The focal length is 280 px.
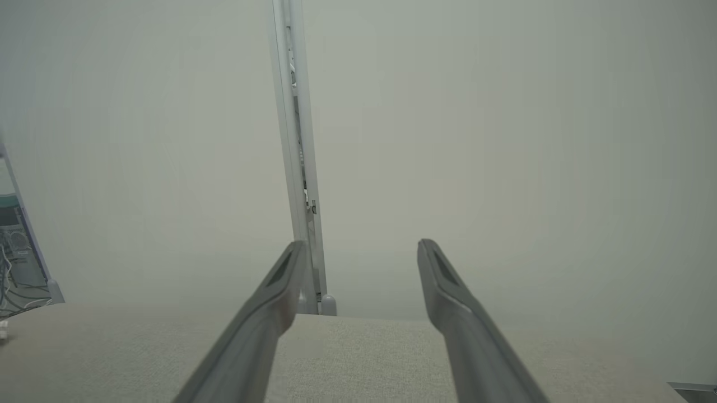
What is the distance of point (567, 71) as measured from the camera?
0.509m

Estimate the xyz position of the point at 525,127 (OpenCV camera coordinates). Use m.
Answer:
(0.334, -0.149, 0.547)

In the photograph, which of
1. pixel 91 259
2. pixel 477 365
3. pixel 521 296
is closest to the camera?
pixel 477 365

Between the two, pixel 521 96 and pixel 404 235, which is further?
pixel 404 235

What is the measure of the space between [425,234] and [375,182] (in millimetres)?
166

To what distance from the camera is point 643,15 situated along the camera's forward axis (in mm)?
459

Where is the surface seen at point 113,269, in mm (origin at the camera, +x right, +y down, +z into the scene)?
(-775, 215, 860)

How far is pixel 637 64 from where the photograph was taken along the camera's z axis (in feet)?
1.572

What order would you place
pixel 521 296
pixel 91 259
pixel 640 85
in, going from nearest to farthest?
pixel 640 85 < pixel 521 296 < pixel 91 259

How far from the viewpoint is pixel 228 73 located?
2.091ft

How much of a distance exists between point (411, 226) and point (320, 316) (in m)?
0.298

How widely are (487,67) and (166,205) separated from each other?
2.815ft

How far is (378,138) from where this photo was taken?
2.014 feet

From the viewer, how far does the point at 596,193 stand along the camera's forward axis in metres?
0.544

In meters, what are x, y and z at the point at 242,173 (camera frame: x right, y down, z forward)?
(-0.288, -0.070, 0.693)

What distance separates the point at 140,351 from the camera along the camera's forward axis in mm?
368

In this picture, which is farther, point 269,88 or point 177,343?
point 269,88

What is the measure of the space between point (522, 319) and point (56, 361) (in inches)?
33.07

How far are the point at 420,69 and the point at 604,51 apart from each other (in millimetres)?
335

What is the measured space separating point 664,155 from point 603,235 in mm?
187

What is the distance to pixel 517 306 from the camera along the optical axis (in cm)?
63.4

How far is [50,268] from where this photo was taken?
925 mm

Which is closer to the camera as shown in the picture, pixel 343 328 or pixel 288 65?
pixel 343 328
